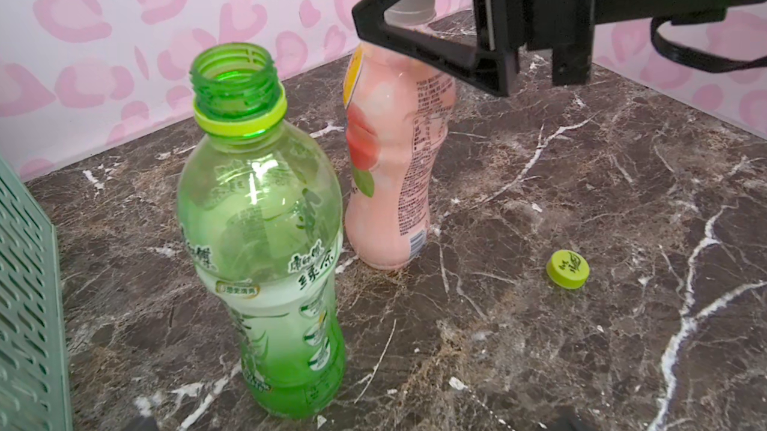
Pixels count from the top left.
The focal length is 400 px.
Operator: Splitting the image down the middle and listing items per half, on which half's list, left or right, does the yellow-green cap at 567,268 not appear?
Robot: left
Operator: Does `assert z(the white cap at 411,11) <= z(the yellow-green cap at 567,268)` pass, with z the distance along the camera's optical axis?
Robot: yes
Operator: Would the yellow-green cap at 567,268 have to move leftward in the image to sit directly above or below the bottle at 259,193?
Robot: yes
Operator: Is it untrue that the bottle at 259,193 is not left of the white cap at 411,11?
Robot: yes
